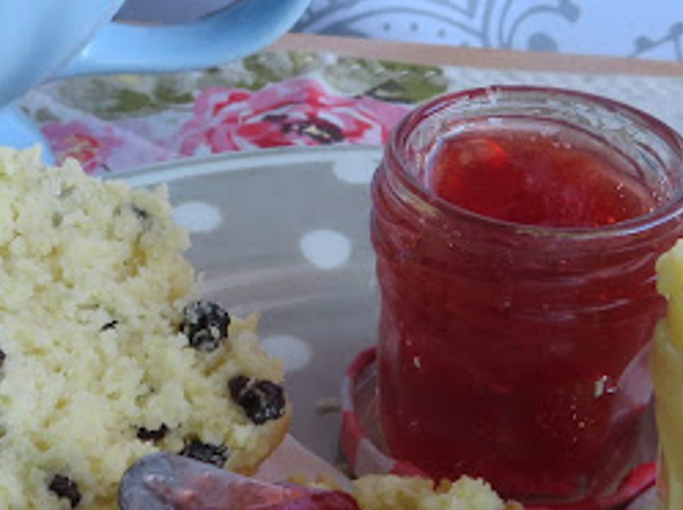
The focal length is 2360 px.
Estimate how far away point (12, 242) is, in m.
0.313
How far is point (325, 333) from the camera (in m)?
0.354
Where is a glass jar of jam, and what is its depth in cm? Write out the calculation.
Location: (528, 289)
Edge pixels: (511, 497), (533, 86)
Apparent size = √((533 − 511)² + (497 − 86)²) = 412 px
Actual size ≈ 5.5 cm
Distance from the camera = focal length × actual size ÷ apparent size = 2360 × 5.5 ÷ 412 = 31.5 cm
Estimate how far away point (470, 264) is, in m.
0.302
